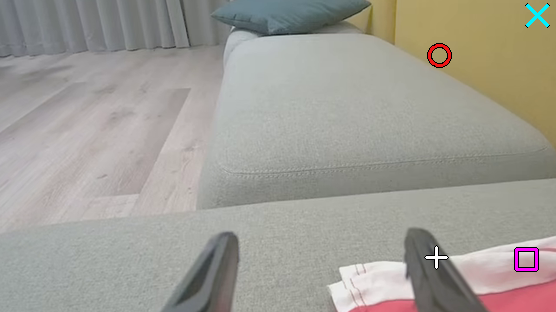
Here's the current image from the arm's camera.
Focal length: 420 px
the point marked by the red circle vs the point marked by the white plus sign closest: the point marked by the white plus sign
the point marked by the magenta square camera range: 24.9 centimetres
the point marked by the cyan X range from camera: 73.4 centimetres
